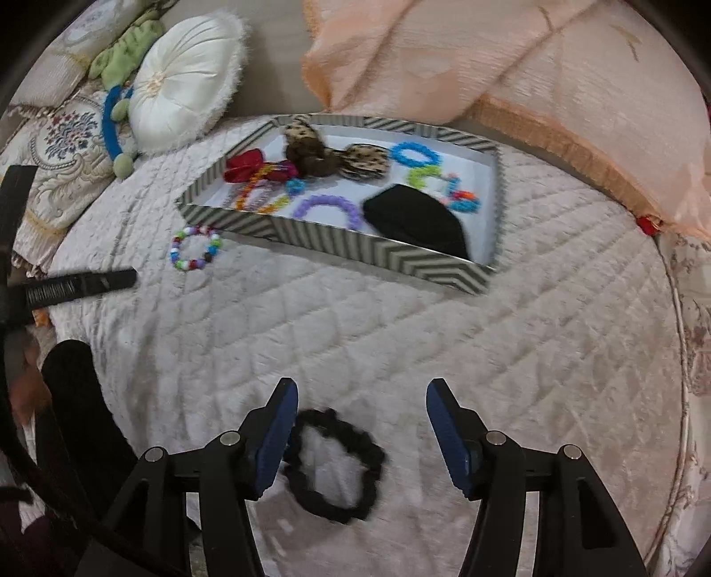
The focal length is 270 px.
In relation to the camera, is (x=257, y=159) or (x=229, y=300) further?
(x=257, y=159)

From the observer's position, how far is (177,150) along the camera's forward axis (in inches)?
16.38

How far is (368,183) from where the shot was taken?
0.273 metres

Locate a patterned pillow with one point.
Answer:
[62, 146]

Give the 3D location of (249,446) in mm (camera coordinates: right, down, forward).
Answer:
(-33, 40, 72)

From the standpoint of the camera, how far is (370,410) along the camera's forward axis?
0.162 meters

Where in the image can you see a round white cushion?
(186, 84)

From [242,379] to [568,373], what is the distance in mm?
242

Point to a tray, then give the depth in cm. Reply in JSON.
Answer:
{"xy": [355, 248], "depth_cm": 20.5}

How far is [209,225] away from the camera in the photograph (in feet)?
0.824

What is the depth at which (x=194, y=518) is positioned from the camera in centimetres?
12.7

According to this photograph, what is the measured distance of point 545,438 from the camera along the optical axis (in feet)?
0.464

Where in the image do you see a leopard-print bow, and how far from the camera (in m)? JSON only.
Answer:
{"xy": [329, 155], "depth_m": 0.263}

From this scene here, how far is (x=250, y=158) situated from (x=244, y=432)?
32.4cm

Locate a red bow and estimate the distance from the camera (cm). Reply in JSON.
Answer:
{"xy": [242, 166], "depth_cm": 26.3}

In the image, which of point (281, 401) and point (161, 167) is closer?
point (281, 401)

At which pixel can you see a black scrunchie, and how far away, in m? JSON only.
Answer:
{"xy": [333, 510], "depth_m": 0.121}

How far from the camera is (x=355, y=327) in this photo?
7.58 inches

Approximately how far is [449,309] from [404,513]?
5.69 inches

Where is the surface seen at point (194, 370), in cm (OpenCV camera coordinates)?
(-12.4, 4.2, 17.9)

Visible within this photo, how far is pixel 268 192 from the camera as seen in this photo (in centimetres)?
27.1

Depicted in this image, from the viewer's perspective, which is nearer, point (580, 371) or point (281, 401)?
point (281, 401)

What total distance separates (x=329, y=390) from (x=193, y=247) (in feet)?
0.693
